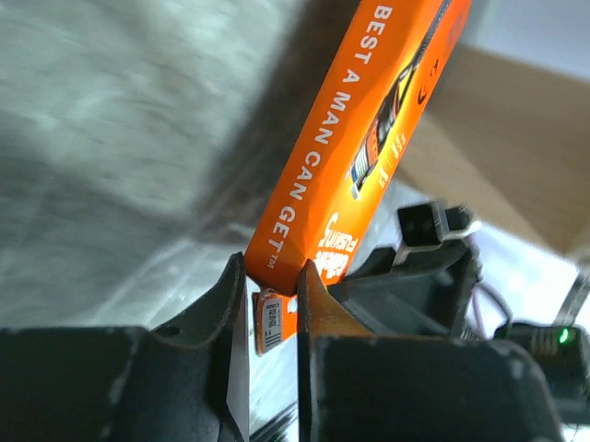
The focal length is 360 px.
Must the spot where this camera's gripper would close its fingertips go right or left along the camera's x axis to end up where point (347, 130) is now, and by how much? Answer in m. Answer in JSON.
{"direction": "right", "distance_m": 0.026}

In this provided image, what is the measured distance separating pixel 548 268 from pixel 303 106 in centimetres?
83.9

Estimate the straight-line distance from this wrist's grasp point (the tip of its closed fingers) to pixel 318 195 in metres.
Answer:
0.035

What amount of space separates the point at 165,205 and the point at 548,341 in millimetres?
275

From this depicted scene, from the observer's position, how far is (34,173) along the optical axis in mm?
95

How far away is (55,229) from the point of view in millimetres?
109

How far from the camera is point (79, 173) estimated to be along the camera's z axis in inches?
4.20

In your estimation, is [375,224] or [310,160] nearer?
[310,160]

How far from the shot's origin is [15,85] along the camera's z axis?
0.271 ft

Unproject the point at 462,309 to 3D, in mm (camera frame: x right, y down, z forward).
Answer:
(117, 60, 248)

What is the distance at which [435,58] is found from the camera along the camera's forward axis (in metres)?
0.187

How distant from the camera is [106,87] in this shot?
0.101 meters

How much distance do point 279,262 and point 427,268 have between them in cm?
15.3

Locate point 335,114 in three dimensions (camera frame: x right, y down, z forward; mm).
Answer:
(15, -40, 134)

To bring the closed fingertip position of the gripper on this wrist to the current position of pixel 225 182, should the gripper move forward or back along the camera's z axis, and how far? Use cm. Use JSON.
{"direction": "forward", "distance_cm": 2.1}

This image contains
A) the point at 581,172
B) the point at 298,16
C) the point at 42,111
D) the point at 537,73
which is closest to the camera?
the point at 42,111

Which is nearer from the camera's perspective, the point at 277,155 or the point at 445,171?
the point at 277,155

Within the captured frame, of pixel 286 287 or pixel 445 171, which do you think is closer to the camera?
pixel 286 287

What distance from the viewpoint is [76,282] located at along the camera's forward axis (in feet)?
0.410

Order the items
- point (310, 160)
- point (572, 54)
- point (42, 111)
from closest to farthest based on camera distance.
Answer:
point (42, 111), point (310, 160), point (572, 54)

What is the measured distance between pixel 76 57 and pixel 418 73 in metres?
0.142

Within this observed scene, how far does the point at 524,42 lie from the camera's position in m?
0.560

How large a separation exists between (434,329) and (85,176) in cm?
21.4

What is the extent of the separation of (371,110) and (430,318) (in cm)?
16.0

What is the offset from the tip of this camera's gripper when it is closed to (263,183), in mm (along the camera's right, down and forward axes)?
(-11, -40, 51)

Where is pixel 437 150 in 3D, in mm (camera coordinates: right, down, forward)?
(180, -91, 451)

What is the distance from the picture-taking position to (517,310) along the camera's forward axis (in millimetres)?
804
